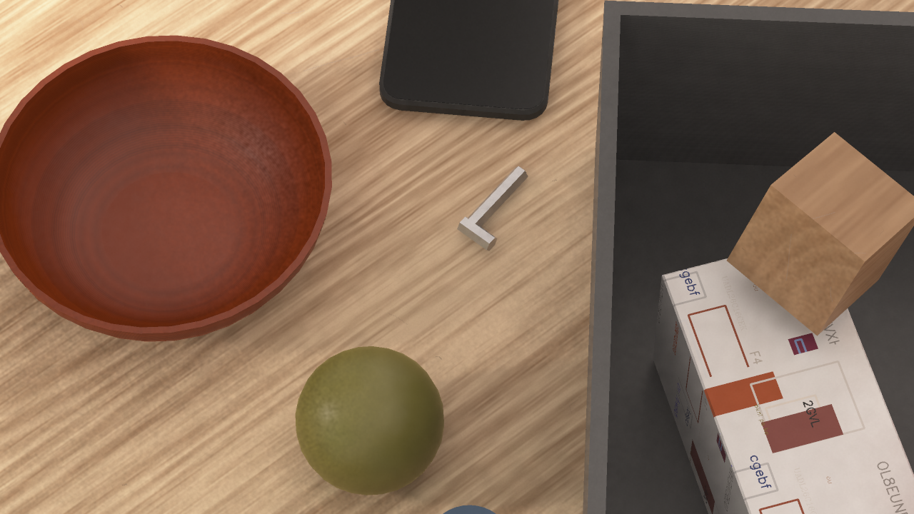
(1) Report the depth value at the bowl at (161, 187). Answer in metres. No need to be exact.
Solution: 1.3 m
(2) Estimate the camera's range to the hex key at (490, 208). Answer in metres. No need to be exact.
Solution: 1.3 m
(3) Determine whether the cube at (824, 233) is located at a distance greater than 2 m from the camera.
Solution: No
